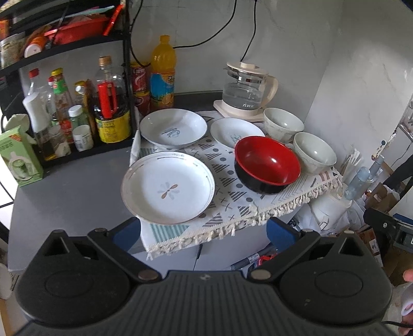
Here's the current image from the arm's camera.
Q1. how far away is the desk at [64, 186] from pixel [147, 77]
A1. 42.5 centimeters

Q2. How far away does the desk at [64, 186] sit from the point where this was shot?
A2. 40.6 centimeters

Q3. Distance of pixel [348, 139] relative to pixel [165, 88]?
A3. 109.5 centimeters

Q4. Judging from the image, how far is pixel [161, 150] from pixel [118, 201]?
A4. 19.4 centimeters

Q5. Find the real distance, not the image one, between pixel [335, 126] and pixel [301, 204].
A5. 84.8 centimeters

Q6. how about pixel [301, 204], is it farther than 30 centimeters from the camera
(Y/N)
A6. Y

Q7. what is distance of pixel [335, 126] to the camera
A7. 101.3 centimeters

